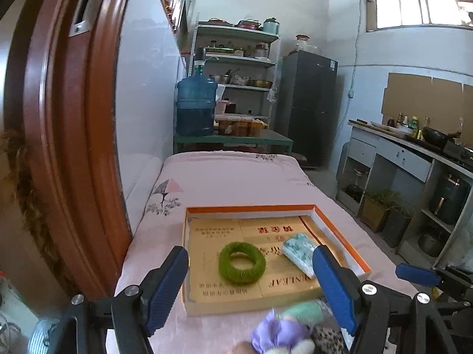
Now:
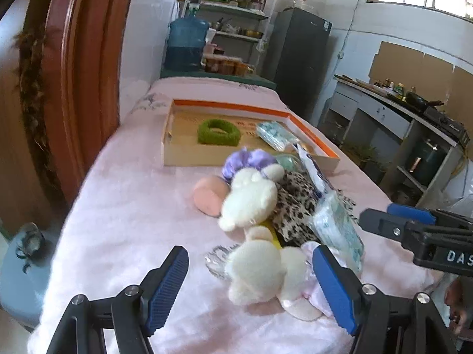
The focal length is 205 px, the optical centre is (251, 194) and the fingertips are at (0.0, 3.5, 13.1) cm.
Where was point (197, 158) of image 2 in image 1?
[222, 310]
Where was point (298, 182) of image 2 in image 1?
[328, 347]
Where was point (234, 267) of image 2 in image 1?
out of view
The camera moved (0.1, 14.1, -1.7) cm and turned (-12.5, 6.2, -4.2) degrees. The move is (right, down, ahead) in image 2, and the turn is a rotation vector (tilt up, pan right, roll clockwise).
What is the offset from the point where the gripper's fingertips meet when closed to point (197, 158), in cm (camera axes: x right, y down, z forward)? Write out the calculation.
Same point in image 1: (222, 310)
Lens distortion: too large to triangulate
Depth by eye ≈ 26.9 cm
Right of the camera ≈ -7.4 cm
Down from the camera ≈ -4.8 cm
From the fingertips = (right, down, depth) − fingertips = (-7.4, -4.8, 26.9) − (0.0, 3.5, 13.1) = (-7.4, -8.3, 13.8) cm
Between the fingers? no
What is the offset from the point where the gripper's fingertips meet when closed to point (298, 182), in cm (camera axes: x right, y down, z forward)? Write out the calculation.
Same point in image 1: (328, 347)
Lens distortion: too large to triangulate
Depth by eye ≈ 21.9 cm
Right of the camera = (x − centre x) × depth / focal length = (298 − 251) × 21.9 / 205 = 5.0 cm
Down from the camera = (y − centre y) × depth / focal length = (182 − 194) × 21.9 / 205 = -1.3 cm
From the fingertips = (right, down, depth) − fingertips = (5.0, -1.3, 21.9) − (0.0, 3.5, 13.1) = (5.0, -4.8, 8.8) cm
Between the fingers? no
